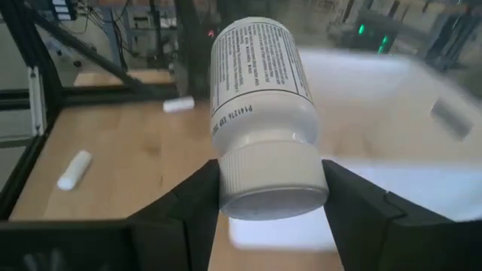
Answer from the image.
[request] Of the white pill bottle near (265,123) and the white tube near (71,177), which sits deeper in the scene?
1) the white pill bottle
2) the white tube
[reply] 2
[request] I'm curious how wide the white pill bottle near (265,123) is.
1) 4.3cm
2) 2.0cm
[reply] 1
